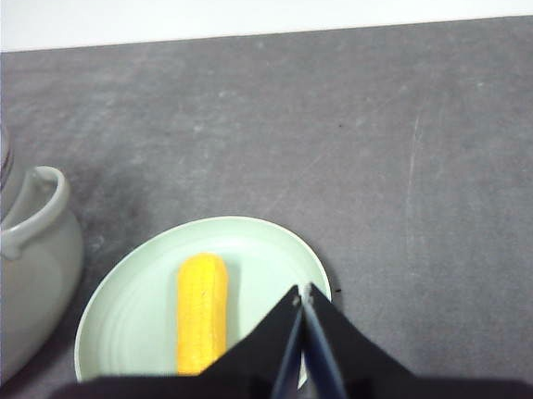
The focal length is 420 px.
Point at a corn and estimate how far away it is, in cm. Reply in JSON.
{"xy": [202, 280], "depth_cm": 33.5}
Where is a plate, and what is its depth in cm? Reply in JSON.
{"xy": [126, 333], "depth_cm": 34.8}
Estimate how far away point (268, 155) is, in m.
0.51
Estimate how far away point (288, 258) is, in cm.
37.9
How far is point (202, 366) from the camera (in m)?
0.29
